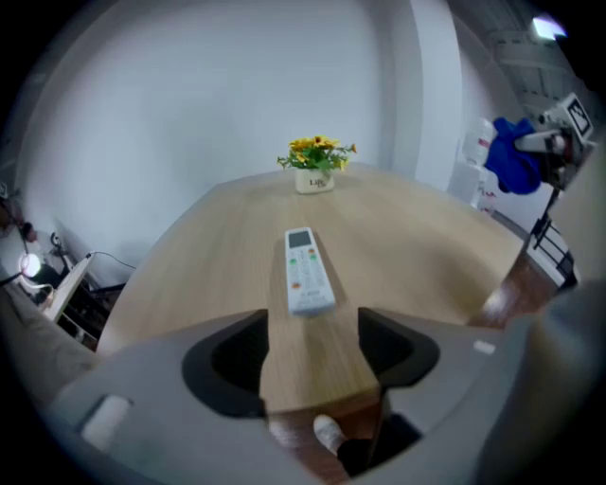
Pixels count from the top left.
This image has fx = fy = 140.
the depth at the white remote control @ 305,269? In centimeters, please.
17.9
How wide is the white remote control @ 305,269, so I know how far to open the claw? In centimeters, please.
5.0
